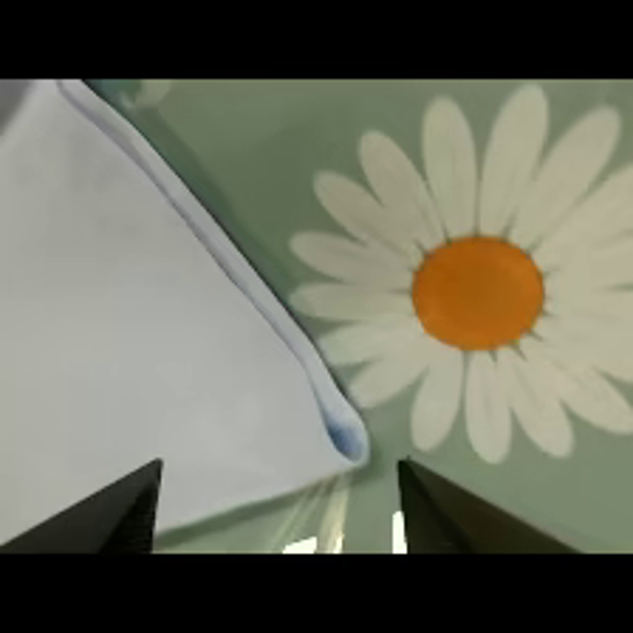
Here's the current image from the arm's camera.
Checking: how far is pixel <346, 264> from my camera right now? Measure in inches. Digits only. 9
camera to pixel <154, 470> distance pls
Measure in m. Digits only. 0.18
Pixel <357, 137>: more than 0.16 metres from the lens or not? yep
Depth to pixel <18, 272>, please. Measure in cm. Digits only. 29
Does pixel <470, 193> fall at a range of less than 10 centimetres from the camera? nope
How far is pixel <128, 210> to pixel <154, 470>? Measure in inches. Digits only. 5
